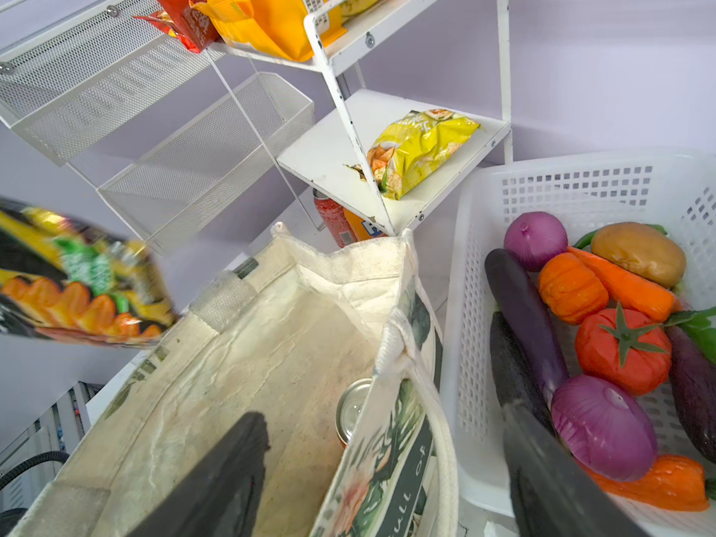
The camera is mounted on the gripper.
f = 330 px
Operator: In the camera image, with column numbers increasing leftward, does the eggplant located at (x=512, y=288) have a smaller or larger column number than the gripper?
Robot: Smaller
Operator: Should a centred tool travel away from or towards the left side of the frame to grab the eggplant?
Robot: Away from
